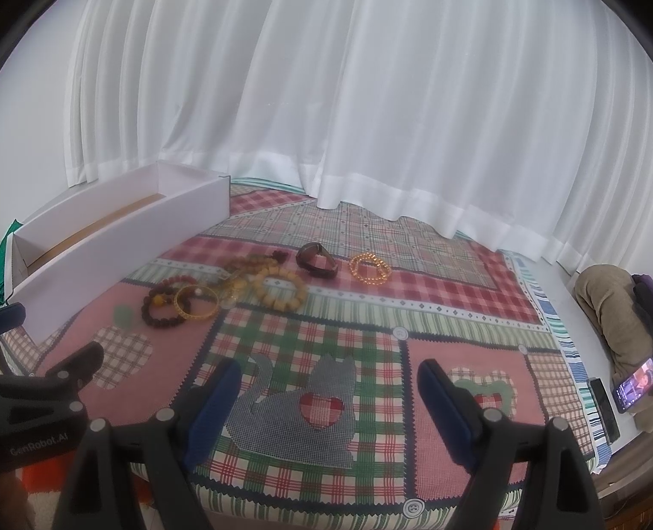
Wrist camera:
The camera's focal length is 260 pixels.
[request] Could you work out the distance between the patchwork cloth seen at (375, 343) and the point at (343, 267)? Answer in a sentence.
[reply] It comes to 0.168 meters.
[request] Quick one: the patchwork cloth seen at (375, 343) nearer the lens than the brown watch seen at (316, 259)?
[reply] Yes.
[request] I need to know which is nearer the camera, the long white box seen at (119, 253) or the point at (210, 150). Answer in a sentence.
[reply] It looks like the long white box seen at (119, 253) is nearer.
[request] the depth at the point at (120, 420)? Answer in a sentence.
[reply] The camera is 0.172 meters from the point at (120, 420).
[request] The point at (450, 433) is how far from the camera? Tell me briefly.
[reply] Looks like 0.068 meters.
[request] dist the brown watch seen at (316, 259) to the long white box seen at (119, 253)? Answer in a sentence.
[reply] They're about 0.345 meters apart.
[request] How much is the distance from the point at (210, 150) to the point at (229, 142)? Answer in a sentence.
[reply] I'd say 0.067 meters.
